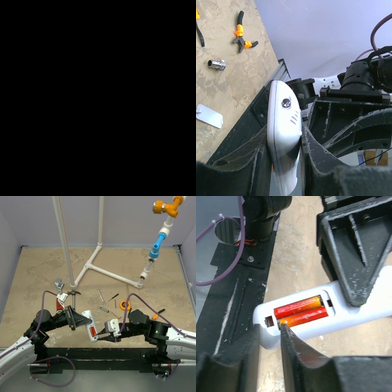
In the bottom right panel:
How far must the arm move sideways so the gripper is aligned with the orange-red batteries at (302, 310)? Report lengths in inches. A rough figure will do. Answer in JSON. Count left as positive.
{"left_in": -1}
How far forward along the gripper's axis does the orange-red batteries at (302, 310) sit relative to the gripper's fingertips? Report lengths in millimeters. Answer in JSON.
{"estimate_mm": 17}
